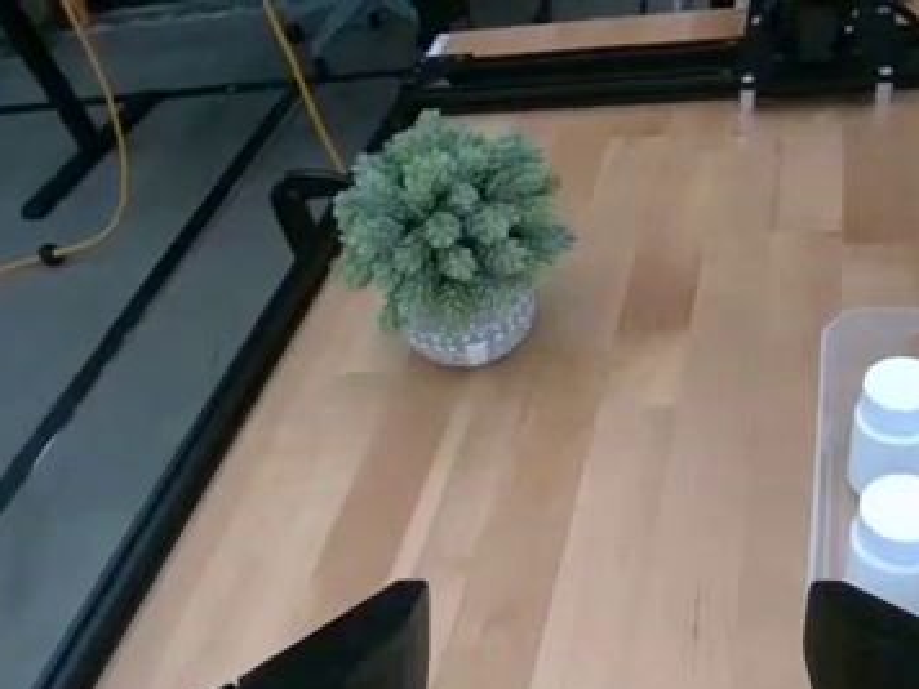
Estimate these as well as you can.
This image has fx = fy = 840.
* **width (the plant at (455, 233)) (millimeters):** 141
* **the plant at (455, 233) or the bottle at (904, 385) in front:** bottle
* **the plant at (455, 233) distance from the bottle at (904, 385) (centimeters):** 26
